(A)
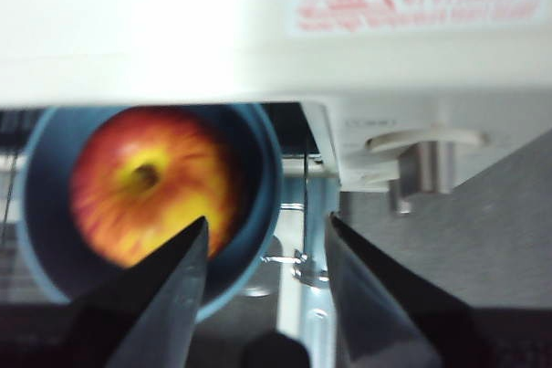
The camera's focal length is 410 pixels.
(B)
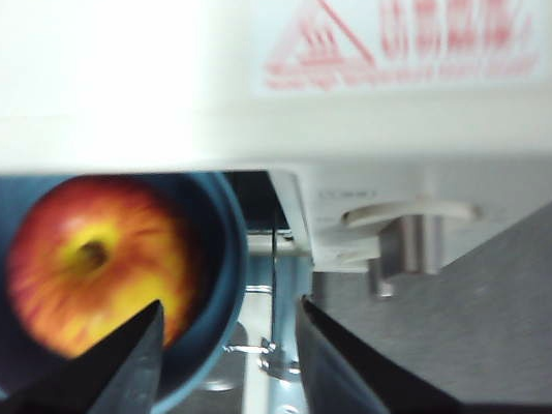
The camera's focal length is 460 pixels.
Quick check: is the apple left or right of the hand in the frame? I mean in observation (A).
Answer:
left
